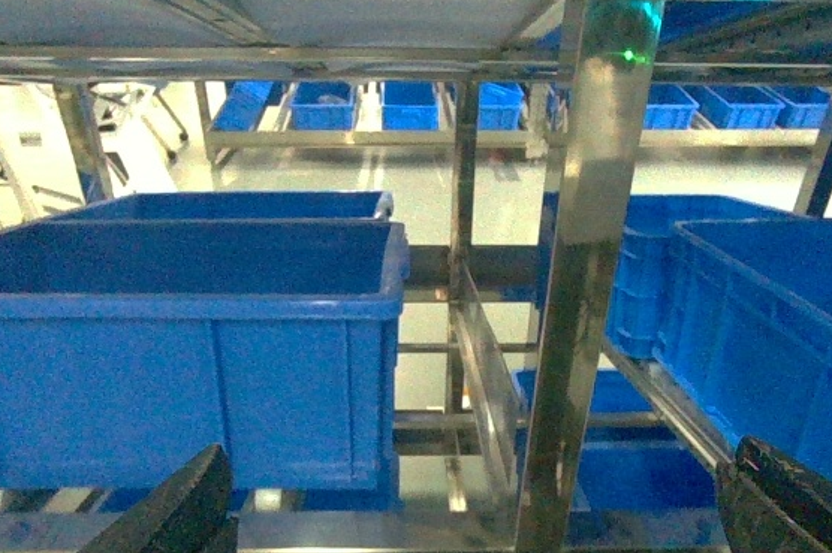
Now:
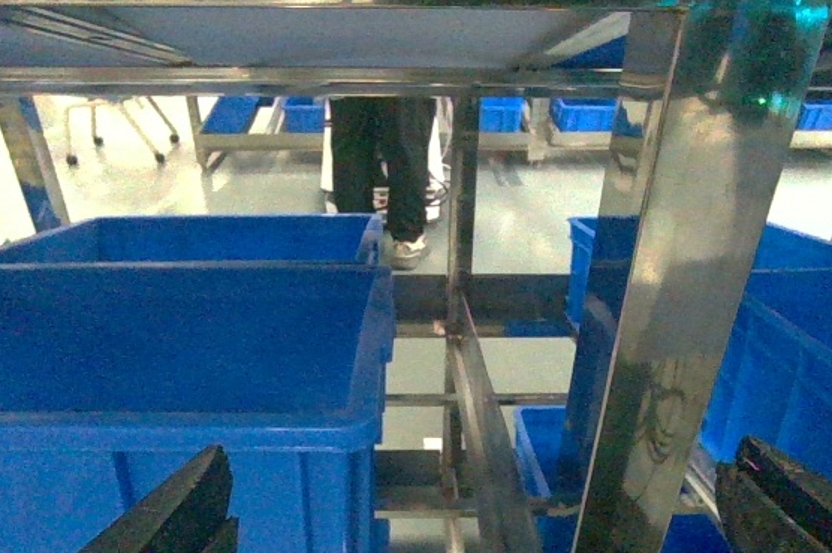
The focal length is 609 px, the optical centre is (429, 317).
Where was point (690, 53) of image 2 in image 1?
[590, 20]
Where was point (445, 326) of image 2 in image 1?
[447, 292]
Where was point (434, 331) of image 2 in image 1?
[437, 297]
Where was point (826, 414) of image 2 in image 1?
[744, 316]
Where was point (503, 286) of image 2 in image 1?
[499, 256]
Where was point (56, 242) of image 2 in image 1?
[108, 210]
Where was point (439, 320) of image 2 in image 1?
[441, 287]
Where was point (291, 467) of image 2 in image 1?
[338, 332]
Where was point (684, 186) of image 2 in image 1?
[593, 99]
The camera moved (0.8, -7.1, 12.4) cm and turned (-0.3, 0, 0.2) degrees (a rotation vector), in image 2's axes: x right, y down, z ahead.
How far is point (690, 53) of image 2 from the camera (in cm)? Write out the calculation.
Match in image 1: (590, 20)
Lens distortion: small
Corrected for the turn = (590, 20) rotated by (0.3, 0, -0.2) degrees = (589, 15)
Parallax in x = 589 - 690 = -101 px
Pixels from centre = 589 - 429 = 160 px
Depth = (focal length × move right - pixels from centre × move ahead) / parallax = (609 × 0.8 - 160 × 12.4) / (-101) = (487.2 - 1984) / (-101) = -1496.8 / (-101) = 14.8 cm
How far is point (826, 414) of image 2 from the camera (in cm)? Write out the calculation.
Match in image 1: (744, 316)
Lens distortion: small
Corrected for the turn = (744, 316) rotated by (0.3, 0, -0.2) degrees = (744, 312)
Parallax in y = 312 - 414 = -102 px
Pixels from centre = 312 - 317 = -5 px
Depth = (focal length × move down - pixels from centre × move ahead) / parallax = (609 × (-7.1) - (-5) × 12.4) / (-102) = (-4323.9 - (-62)) / (-102) = -4261.9 / (-102) = 41.8 cm
